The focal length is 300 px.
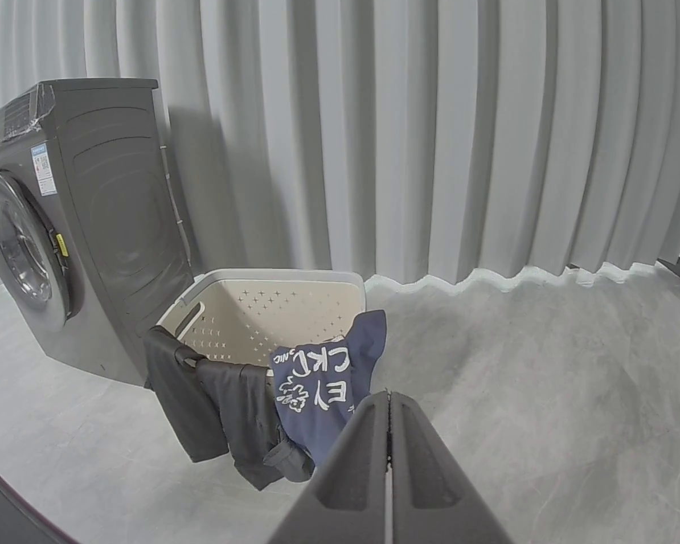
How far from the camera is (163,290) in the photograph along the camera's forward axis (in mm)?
874

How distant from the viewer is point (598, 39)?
57.4cm

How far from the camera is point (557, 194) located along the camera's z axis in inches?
36.30

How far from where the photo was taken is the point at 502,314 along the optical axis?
95.8 centimetres

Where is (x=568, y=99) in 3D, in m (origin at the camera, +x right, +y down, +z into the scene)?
(0.787, -0.593, 0.742)

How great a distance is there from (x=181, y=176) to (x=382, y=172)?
75.6cm

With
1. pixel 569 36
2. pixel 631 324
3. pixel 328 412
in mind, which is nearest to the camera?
pixel 328 412

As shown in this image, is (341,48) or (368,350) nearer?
(368,350)

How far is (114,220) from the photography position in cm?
67.2

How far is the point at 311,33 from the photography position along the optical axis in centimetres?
77.2

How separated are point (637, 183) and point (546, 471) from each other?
116.8 centimetres

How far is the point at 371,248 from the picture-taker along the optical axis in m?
1.145

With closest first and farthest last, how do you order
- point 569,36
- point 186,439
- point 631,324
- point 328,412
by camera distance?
point 328,412
point 186,439
point 569,36
point 631,324

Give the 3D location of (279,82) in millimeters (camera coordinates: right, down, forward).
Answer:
(-211, -601, 843)

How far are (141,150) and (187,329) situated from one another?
53.5 cm

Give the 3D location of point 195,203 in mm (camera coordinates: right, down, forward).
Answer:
(-568, -253, 1095)

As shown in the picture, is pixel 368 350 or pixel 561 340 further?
pixel 561 340

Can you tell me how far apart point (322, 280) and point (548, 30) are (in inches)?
40.79

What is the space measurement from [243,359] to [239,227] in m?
0.527

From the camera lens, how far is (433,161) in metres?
0.955

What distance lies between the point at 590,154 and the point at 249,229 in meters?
1.296

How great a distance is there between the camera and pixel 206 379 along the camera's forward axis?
1.537ft
